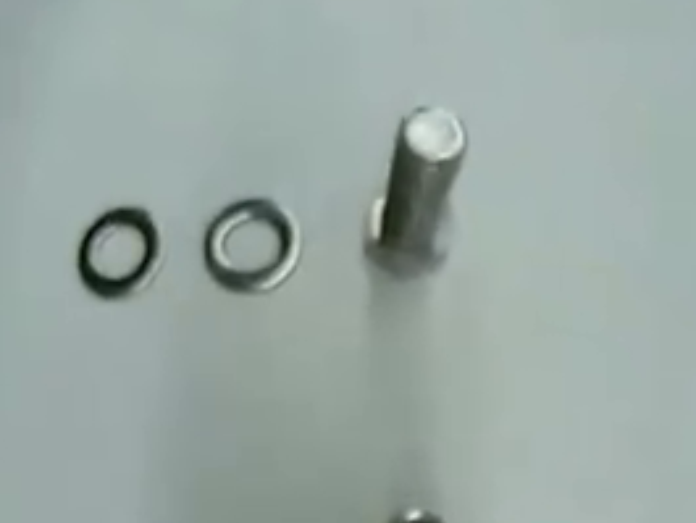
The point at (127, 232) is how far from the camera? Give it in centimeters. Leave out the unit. 20
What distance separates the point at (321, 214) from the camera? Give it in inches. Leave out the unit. 8
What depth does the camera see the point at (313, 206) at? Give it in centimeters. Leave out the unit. 21
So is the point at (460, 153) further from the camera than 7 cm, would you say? Yes.
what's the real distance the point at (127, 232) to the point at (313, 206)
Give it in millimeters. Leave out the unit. 72
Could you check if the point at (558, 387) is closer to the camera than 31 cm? Yes.
